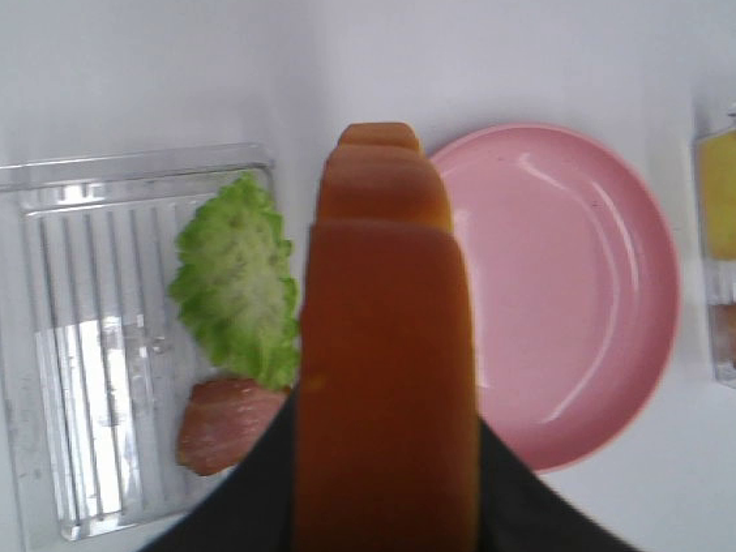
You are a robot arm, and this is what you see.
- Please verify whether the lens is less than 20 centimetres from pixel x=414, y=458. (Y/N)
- Y
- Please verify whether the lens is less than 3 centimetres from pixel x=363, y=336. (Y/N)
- N
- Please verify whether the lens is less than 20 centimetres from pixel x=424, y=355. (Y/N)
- Y
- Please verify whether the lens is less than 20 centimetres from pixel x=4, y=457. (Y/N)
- N
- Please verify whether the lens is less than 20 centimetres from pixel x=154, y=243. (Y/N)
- N
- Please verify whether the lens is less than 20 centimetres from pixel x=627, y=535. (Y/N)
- N
